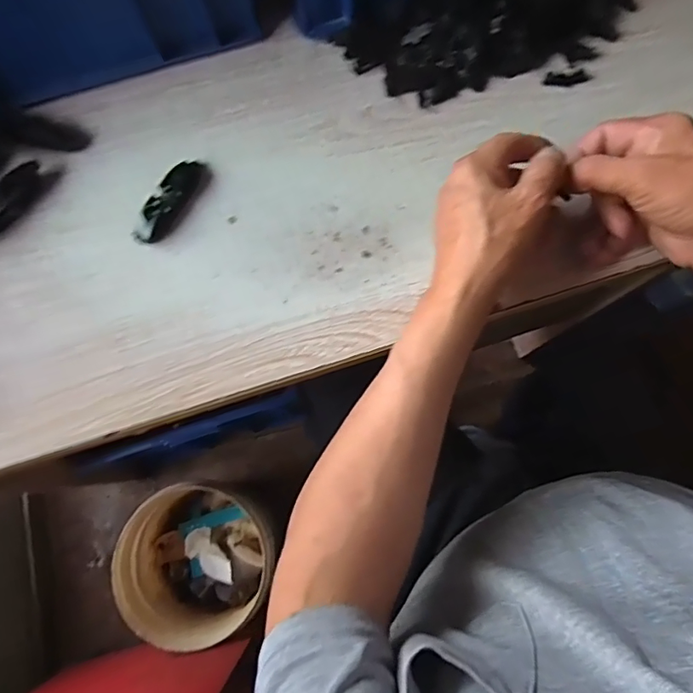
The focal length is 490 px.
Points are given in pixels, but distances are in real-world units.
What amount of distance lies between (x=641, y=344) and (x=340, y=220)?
0.52 metres

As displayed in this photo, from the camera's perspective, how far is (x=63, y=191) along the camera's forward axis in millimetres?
408

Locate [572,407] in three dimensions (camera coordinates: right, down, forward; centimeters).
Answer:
(36.1, 9.7, 78.6)

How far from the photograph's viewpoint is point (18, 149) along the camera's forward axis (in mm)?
413

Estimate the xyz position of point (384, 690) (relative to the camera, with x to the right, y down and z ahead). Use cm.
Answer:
(2.0, 18.1, 25.8)

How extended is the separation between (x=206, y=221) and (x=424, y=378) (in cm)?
22.4

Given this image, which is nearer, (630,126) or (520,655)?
(520,655)

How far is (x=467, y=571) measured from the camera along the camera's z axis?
0.37 meters

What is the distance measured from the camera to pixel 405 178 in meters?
0.41

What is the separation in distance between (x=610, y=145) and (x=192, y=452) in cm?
96.2

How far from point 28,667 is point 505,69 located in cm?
123.8

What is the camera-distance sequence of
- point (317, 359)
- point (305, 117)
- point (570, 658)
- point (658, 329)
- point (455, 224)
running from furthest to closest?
point (658, 329) > point (305, 117) > point (317, 359) > point (455, 224) > point (570, 658)

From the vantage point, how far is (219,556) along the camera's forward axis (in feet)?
3.11

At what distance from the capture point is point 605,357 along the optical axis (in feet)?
2.40

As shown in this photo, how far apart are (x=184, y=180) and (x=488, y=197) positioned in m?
0.24

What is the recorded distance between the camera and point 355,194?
0.40m

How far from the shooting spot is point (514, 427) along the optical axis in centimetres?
93.7

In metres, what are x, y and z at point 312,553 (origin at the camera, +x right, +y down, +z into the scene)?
(-0.020, 0.125, 0.296)

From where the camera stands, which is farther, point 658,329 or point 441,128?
point 658,329

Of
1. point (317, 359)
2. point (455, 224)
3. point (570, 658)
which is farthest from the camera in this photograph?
point (317, 359)

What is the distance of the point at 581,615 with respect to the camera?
26.6 cm

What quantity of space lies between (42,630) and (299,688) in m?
1.00
